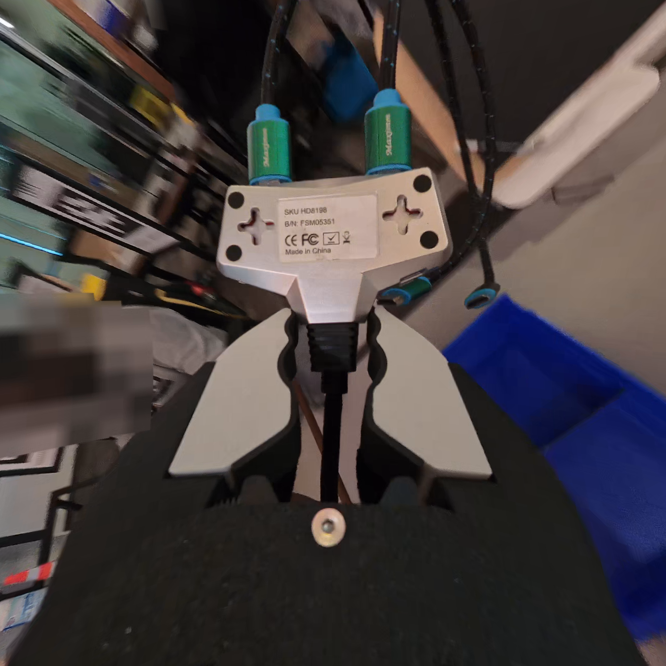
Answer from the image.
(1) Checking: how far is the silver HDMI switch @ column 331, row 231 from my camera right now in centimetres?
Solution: Somewhere near 11.1 cm.
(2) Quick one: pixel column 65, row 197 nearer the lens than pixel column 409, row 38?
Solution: No
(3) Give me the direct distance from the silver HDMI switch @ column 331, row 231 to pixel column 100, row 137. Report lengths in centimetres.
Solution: 601.7 cm
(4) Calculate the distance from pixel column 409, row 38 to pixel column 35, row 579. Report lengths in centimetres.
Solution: Close to 358.8 cm.
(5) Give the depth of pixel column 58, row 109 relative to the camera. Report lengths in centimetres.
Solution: It's roughly 388.5 cm from the lens.
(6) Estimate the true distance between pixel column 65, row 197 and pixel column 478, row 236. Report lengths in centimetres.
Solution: About 82.5 cm apart.
